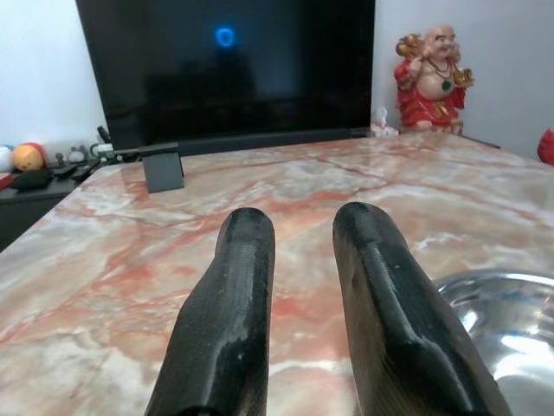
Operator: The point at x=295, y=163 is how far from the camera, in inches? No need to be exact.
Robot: 29 in
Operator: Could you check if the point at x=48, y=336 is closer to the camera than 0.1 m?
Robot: Nope
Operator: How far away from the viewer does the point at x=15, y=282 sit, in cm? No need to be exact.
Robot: 38 cm
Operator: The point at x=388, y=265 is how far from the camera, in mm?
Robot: 71 mm
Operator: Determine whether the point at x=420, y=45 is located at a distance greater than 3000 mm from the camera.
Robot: Nope
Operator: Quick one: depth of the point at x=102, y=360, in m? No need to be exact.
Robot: 0.27 m
